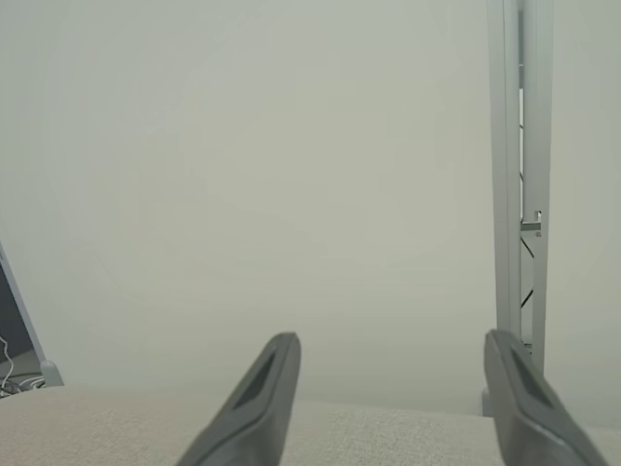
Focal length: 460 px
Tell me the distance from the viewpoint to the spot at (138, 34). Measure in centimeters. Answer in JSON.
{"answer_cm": 77.0}
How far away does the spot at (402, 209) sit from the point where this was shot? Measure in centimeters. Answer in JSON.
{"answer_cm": 65.1}
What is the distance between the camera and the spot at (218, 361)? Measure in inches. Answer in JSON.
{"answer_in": 34.1}
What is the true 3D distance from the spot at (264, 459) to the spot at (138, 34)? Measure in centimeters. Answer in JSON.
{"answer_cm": 80.1}
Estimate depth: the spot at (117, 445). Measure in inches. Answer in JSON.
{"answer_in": 17.2}
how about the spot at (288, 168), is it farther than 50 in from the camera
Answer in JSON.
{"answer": false}
